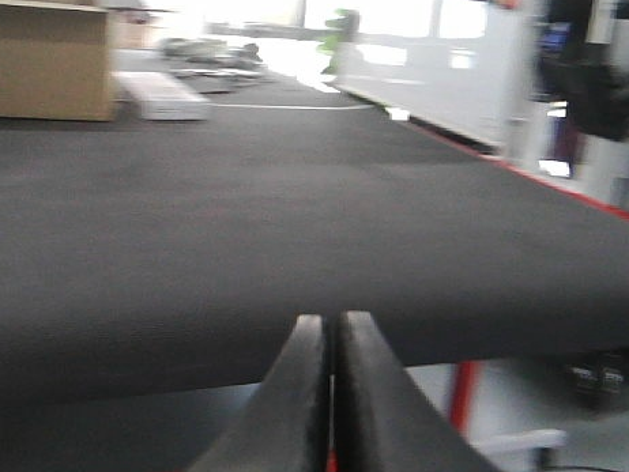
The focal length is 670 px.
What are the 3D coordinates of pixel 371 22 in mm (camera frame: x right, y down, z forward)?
(186, -710, 2189)

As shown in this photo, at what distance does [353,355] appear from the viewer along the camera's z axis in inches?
4.10

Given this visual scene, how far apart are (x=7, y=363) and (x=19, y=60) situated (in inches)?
39.63

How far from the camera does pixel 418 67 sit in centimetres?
183.6

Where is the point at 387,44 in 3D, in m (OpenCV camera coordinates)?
(0.226, -0.599, 2.059)

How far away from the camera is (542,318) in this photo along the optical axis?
711mm

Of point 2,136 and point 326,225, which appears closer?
point 326,225

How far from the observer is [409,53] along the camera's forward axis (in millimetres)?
1899

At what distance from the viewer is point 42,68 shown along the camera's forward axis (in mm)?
1419

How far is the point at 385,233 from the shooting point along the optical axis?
0.669m

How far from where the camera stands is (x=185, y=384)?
62.3 cm

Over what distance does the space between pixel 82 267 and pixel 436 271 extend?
366 mm

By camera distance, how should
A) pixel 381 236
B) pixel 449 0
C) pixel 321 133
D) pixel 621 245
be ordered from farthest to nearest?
1. pixel 449 0
2. pixel 321 133
3. pixel 621 245
4. pixel 381 236

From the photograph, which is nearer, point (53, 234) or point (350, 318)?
point (350, 318)

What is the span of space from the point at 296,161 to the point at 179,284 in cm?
60.3

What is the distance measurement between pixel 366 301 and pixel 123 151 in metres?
0.696

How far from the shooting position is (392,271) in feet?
2.196

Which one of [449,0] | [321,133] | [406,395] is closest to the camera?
[406,395]

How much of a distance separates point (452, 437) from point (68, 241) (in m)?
0.754

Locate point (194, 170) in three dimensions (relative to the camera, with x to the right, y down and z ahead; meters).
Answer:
(-0.202, -0.110, 1.124)

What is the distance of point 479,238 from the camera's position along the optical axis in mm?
750

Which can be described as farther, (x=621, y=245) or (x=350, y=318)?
(x=621, y=245)

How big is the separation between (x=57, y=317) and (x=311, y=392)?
57.4cm
